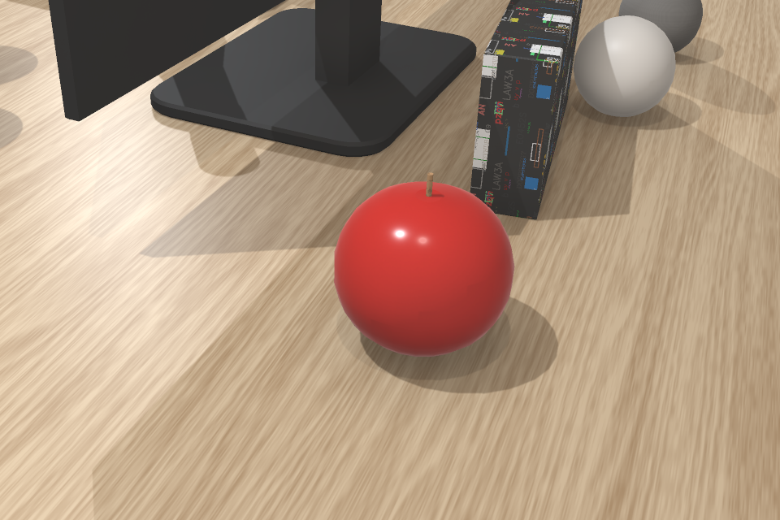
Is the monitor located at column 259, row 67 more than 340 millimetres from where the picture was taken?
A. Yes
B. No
A
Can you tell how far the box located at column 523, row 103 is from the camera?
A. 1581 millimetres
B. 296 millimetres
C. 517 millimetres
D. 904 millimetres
C
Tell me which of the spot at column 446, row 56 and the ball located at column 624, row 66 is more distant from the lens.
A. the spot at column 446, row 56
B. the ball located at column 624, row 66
A
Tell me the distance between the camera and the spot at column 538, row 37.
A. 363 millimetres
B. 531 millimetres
B
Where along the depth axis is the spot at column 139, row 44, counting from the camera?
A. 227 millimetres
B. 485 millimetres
B
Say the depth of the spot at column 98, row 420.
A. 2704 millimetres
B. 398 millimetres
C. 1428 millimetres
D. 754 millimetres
B
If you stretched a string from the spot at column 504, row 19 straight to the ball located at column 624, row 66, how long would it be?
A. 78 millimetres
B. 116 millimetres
B
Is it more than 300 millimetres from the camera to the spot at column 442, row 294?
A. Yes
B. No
A
